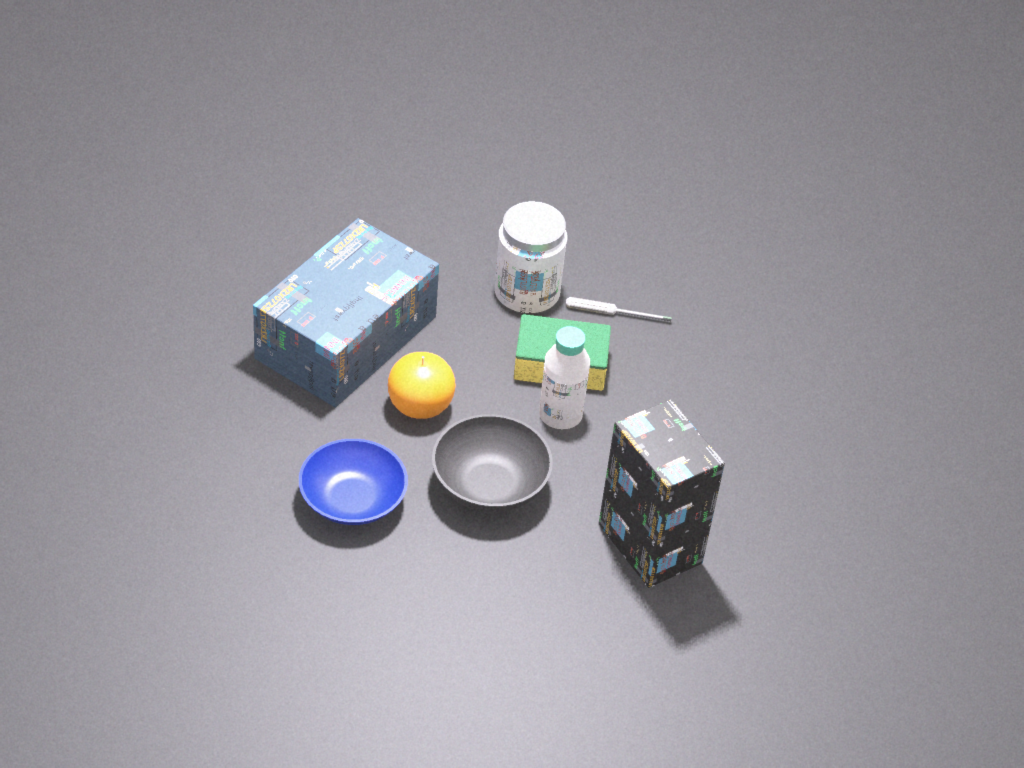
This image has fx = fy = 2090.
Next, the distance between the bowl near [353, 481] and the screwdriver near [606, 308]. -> 38 cm
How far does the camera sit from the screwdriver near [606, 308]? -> 234 cm
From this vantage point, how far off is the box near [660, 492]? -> 199 cm
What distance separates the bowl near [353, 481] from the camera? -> 215 cm
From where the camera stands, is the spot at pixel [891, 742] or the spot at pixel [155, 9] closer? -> The spot at pixel [891, 742]
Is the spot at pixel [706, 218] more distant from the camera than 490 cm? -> No
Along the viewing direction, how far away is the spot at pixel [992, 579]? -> 213 cm
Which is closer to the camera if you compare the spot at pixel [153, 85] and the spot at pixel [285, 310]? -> The spot at pixel [285, 310]
